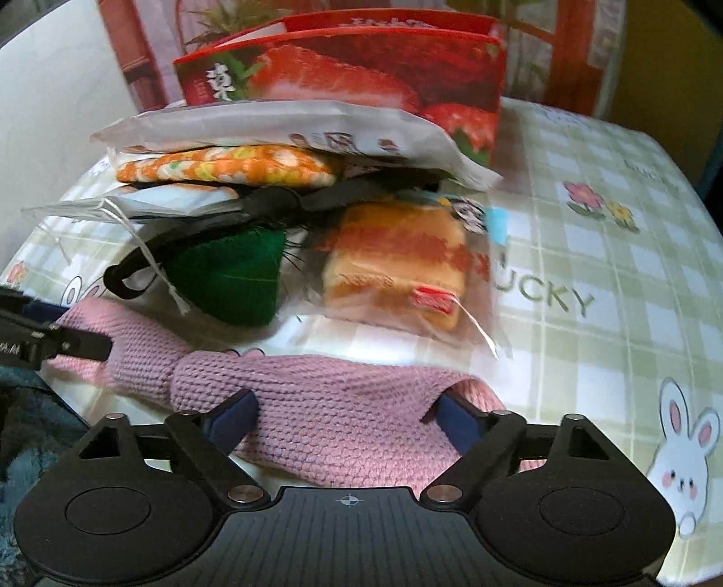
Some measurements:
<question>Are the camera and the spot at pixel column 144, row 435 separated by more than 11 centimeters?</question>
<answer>nope</answer>
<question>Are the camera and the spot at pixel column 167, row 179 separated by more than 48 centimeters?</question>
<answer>nope</answer>
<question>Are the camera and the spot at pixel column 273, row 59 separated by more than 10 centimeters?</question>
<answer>yep</answer>
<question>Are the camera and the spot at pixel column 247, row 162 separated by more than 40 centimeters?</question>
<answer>nope</answer>
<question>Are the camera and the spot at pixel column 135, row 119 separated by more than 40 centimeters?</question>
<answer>nope</answer>
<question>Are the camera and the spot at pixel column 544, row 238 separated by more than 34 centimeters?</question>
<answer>nope</answer>
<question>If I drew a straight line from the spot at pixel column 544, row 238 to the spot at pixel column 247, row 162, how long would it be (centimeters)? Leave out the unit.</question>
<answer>21.9</answer>
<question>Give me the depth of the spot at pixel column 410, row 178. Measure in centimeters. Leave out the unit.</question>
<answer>19.3</answer>
